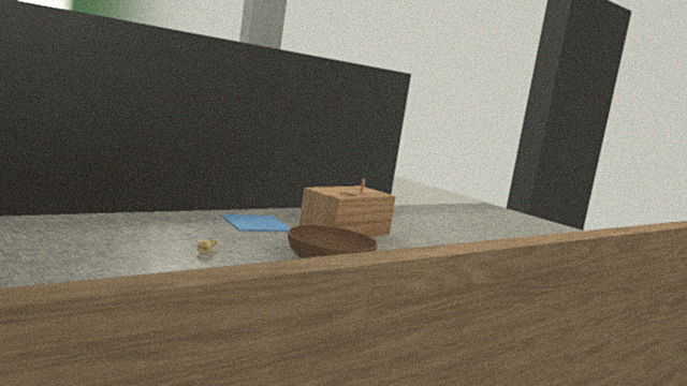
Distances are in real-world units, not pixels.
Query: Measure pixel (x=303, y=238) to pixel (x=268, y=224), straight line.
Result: 13.6 centimetres.
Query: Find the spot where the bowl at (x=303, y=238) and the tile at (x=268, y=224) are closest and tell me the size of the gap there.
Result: 9.7 centimetres.
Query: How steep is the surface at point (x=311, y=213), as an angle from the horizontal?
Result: 90 deg.
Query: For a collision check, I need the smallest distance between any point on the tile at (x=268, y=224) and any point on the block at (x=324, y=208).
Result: 2.1 centimetres.
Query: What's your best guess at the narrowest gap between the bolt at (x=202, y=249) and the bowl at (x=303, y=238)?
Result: 9.7 centimetres.
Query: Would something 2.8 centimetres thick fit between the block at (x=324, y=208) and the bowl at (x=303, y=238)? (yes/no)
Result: Yes.
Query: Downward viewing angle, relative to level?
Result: 10 deg.
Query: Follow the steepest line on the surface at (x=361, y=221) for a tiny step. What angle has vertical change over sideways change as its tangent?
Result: 90 deg.
